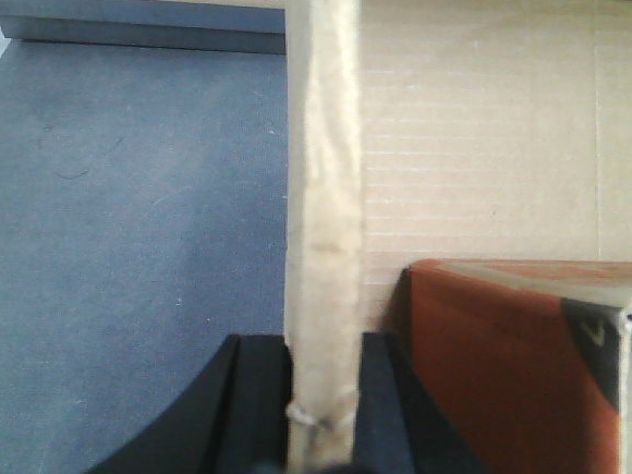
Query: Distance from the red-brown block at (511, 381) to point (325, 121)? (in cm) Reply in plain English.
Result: The segment joining point (325, 121) and the red-brown block at (511, 381) has a length of 8.7 centimetres.
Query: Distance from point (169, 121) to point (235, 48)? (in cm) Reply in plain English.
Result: The segment joining point (235, 48) and point (169, 121) has a length of 16.0 centimetres.
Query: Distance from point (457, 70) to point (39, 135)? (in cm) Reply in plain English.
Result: The segment joining point (39, 135) and point (457, 70) has a length of 60.7 centimetres.
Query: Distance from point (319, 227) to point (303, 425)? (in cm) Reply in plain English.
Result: The segment joining point (303, 425) and point (319, 227) has a length of 3.1 centimetres.
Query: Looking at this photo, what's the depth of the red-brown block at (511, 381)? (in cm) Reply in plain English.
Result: The range from the camera to the red-brown block at (511, 381) is 13.8 centimetres.
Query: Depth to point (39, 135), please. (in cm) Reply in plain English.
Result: The range from the camera to point (39, 135) is 69.1 centimetres.
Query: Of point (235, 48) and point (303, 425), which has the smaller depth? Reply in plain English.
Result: Comparing point (235, 48) with point (303, 425), the nearer to the camera is point (303, 425).
